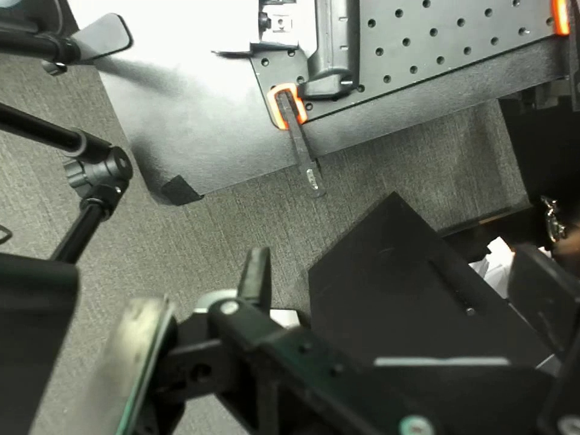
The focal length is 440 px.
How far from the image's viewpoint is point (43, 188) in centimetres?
127.1

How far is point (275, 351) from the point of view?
0.09 meters

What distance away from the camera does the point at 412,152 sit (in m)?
1.21

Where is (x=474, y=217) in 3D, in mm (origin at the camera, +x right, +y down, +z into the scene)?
(534, 1, 1254)

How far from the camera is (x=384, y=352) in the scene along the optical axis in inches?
26.04

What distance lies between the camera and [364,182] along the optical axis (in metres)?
1.24

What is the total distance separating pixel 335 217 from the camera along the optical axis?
127.5cm

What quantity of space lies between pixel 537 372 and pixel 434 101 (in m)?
0.37

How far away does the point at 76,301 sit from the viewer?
15.7 cm

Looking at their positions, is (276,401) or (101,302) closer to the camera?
(276,401)

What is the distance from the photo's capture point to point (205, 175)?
0.46m

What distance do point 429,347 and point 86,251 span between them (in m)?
1.06

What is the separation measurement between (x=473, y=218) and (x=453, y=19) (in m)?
0.96

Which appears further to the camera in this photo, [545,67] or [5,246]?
[5,246]

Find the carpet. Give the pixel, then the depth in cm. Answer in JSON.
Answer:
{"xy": [410, 157], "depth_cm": 121.8}

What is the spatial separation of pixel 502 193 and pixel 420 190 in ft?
0.76

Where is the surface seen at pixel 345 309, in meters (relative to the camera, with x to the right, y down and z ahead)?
(0.111, 0.182, 0.871)

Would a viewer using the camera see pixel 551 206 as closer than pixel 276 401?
No
